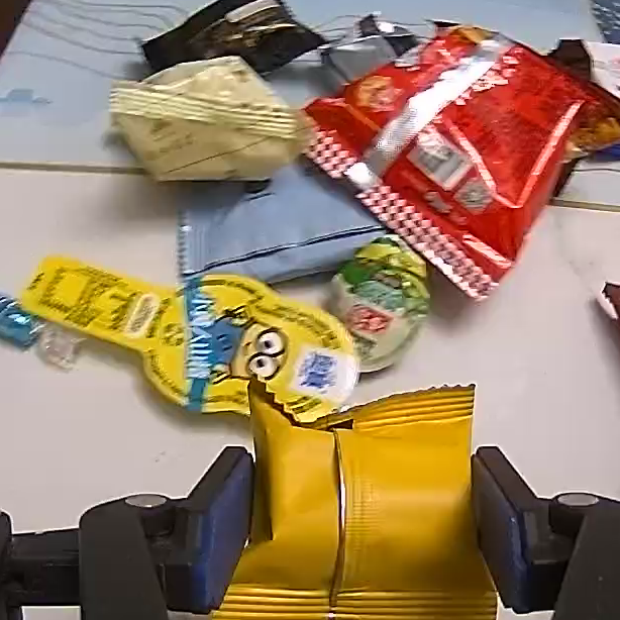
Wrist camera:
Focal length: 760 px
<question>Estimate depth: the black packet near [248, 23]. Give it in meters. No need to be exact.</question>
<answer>The depth is 0.32 meters.</answer>
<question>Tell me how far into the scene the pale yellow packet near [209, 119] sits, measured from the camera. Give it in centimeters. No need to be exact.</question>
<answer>Its depth is about 26 centimeters.</answer>
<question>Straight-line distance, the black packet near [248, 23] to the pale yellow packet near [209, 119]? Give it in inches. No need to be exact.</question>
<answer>They're about 3 inches apart.</answer>
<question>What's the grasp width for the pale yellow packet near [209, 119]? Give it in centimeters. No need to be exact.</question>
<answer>The pale yellow packet near [209, 119]: about 4 centimeters.</answer>
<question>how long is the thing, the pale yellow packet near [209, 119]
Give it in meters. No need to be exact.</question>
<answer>It comes to about 0.07 meters.</answer>
